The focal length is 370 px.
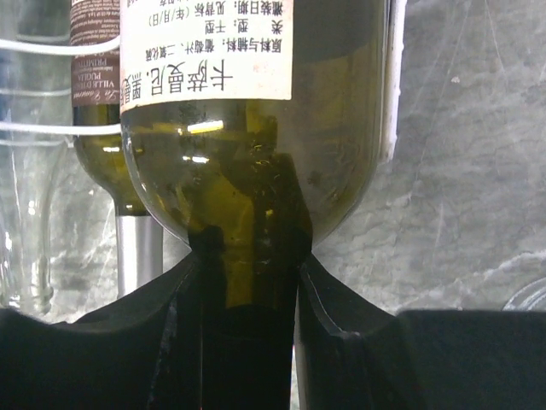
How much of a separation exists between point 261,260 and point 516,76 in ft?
0.734

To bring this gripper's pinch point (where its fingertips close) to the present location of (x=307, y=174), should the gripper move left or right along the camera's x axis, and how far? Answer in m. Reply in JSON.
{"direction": "right", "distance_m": 0.017}

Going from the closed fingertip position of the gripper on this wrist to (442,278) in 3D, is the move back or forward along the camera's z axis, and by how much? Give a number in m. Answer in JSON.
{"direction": "forward", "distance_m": 0.099}

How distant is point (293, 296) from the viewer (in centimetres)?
12.0

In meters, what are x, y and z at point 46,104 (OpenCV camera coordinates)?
(-0.179, -0.079, 0.287)

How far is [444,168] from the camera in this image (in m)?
0.244

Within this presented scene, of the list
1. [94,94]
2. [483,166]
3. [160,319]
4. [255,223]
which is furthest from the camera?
[483,166]

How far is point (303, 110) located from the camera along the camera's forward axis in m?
0.093

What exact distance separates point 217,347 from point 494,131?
22.1 cm

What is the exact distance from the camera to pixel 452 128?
242 millimetres

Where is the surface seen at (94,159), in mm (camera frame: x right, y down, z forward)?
(-102, -26, 208)

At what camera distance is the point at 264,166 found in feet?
0.313

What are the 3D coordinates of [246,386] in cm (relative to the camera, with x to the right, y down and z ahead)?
(-0.8, 5.7, 11.6)

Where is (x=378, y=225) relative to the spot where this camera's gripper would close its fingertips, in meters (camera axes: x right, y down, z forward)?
(0.079, -0.004, 0.103)

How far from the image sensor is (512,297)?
0.242 metres

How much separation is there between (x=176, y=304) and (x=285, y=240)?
1.44 inches

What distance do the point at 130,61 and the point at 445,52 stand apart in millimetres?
217

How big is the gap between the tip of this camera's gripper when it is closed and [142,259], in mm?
108

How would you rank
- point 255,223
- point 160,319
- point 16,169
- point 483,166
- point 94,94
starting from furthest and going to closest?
point 16,169, point 483,166, point 94,94, point 255,223, point 160,319

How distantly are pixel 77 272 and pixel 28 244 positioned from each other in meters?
0.049

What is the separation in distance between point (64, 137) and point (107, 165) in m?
0.110

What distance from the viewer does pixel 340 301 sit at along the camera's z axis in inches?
3.41

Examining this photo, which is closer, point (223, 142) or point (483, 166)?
point (223, 142)

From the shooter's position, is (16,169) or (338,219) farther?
(16,169)

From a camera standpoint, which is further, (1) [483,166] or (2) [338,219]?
(1) [483,166]

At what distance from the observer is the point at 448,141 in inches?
9.56

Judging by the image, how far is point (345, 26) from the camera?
9.3 centimetres
